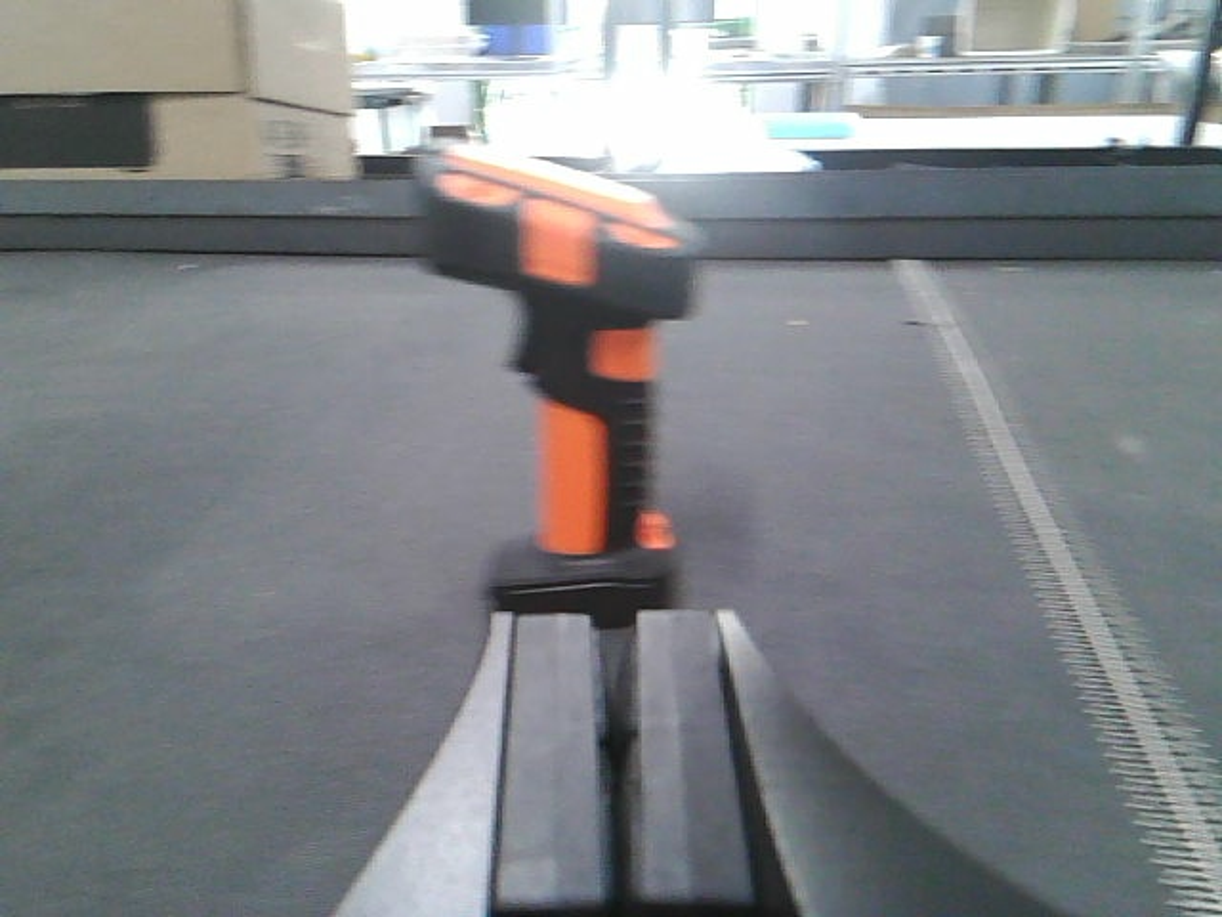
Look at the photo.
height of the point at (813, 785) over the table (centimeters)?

16.3cm

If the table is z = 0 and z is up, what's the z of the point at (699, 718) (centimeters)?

16.1cm

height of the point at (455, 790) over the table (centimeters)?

16.2cm

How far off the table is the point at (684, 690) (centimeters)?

16.1cm

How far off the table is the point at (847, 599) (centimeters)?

0.0cm

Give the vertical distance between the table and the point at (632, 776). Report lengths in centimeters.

16.1cm

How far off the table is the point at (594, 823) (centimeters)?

16.2cm

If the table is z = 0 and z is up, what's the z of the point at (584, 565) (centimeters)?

2.7cm

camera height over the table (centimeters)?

22.5cm

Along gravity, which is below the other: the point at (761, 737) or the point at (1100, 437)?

The point at (1100, 437)

